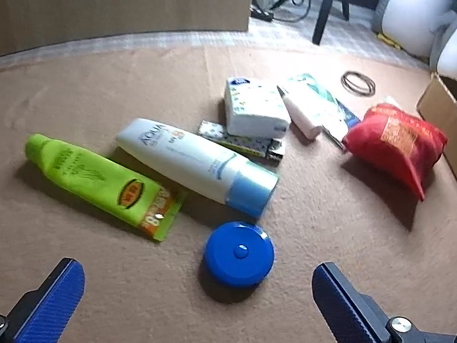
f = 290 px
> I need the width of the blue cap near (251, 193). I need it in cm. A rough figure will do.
3 cm
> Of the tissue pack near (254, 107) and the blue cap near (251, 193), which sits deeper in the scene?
The tissue pack
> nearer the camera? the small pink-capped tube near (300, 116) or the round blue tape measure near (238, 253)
The round blue tape measure
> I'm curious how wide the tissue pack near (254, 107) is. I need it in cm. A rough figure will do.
6 cm
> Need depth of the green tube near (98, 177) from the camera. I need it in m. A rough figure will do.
0.23 m
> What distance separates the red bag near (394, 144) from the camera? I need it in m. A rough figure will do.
0.23 m
